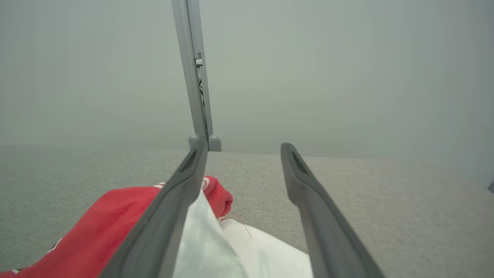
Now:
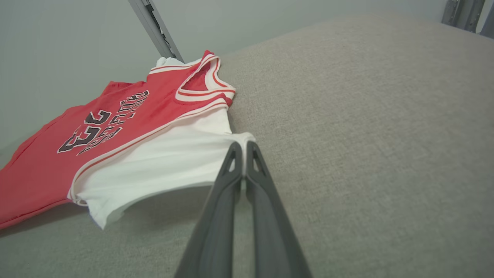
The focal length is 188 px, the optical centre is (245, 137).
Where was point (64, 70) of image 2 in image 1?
[84, 86]
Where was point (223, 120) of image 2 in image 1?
out of view
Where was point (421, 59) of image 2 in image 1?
out of view
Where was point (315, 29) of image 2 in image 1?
[395, 194]
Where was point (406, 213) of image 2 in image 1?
out of view
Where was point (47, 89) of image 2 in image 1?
[58, 95]
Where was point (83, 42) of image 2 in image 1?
[117, 69]
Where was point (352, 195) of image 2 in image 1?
out of view
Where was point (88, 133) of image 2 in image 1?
out of view
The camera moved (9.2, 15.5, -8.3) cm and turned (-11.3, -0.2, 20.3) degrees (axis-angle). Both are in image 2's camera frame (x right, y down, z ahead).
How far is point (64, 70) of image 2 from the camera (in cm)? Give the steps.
In image 1: (84, 86)
Lens distortion: too large to triangulate
Depth by eye ≈ 65.3 cm
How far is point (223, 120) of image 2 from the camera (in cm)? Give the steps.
In image 1: out of view, so can't triangulate
Depth by eye ≈ 18.3 cm
